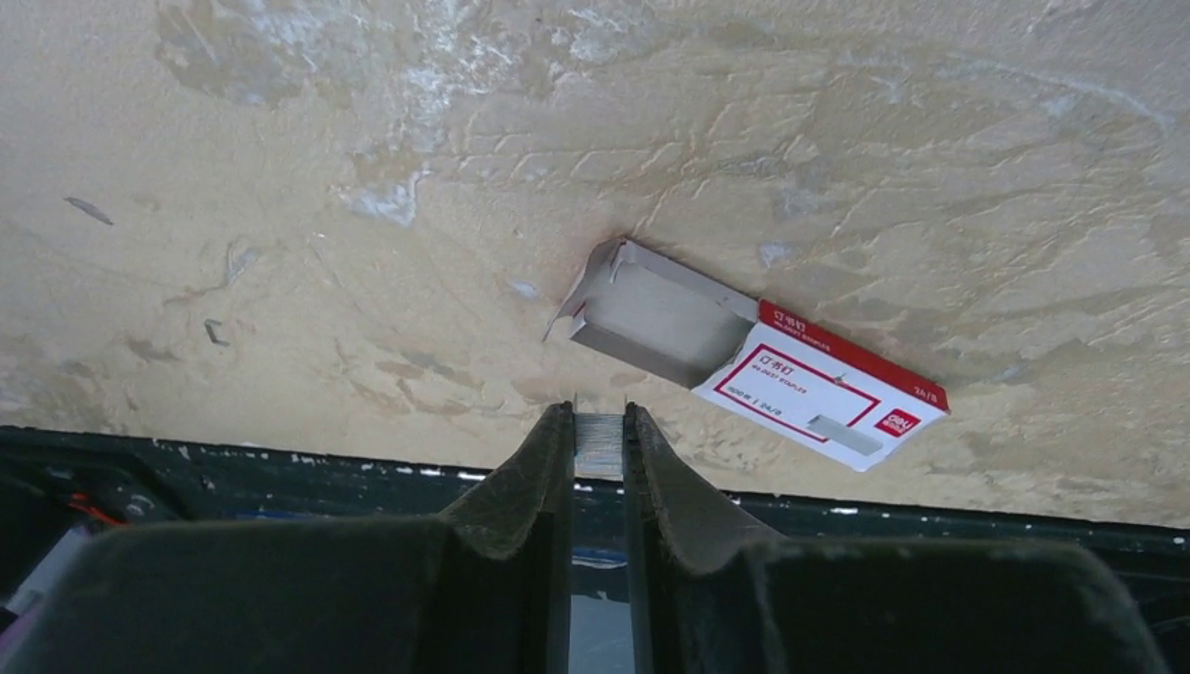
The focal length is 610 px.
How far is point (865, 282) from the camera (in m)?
0.166
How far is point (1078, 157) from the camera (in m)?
0.132
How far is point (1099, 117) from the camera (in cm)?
12.5
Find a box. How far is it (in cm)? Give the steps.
Location: (658, 316)
Edge pixels: (578, 278), (916, 433)
Size in the image = sqrt((916 - 578)**2 + (433 - 278)**2) = 372 px
True size ~ 11.4 cm
Distance = focal length * true size / size in the image = 610 * 11.4 / 372 = 18.7 cm
